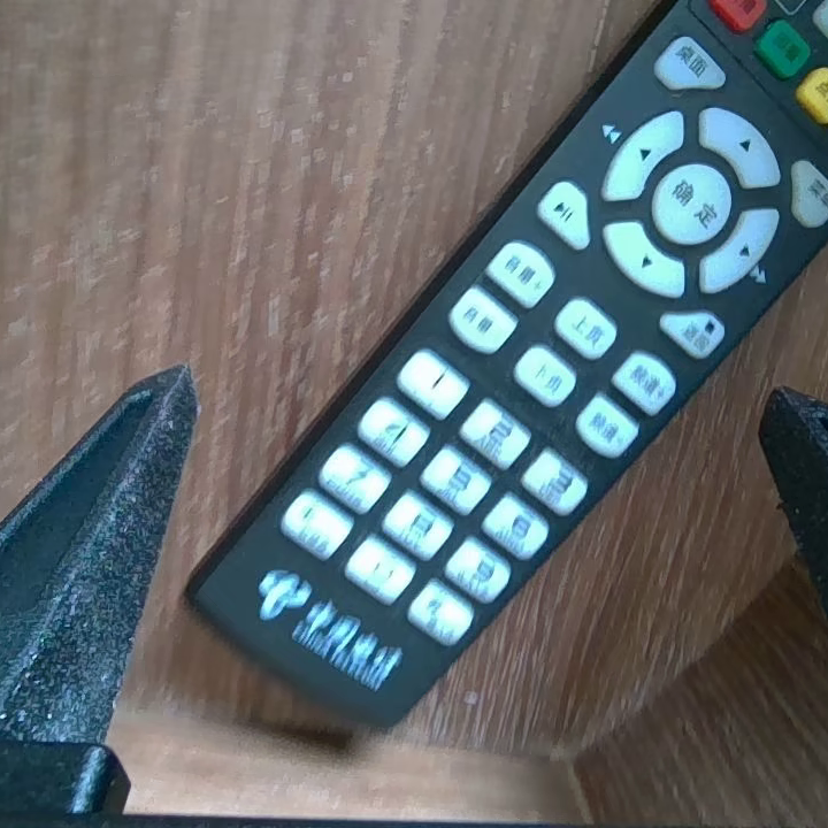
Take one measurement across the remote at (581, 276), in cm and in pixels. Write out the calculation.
Physical size ~ 5.0 cm
Edge pixels: (498, 202), (701, 382)
Size in pixels = sqrt((701 - 498)**2 + (382 - 202)**2) = 271 px
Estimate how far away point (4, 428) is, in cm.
14.2
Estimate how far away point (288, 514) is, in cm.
14.1
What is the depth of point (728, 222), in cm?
12.9
